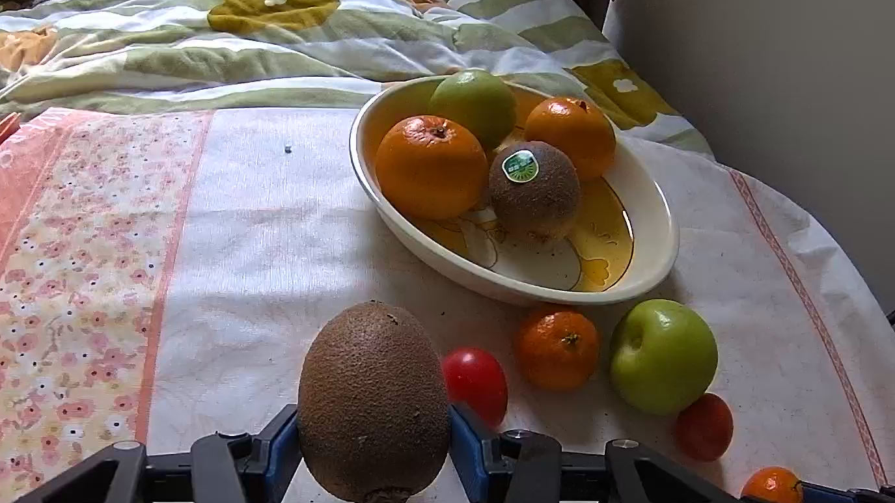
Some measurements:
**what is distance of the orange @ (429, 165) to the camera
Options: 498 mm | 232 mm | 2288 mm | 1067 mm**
232 mm

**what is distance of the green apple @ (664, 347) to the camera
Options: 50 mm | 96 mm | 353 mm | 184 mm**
184 mm

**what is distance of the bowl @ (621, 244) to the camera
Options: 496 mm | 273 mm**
273 mm

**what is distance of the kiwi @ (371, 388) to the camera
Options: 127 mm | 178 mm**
127 mm

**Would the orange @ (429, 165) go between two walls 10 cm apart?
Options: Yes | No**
Yes

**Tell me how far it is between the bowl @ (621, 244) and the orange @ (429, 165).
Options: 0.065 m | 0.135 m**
0.135 m

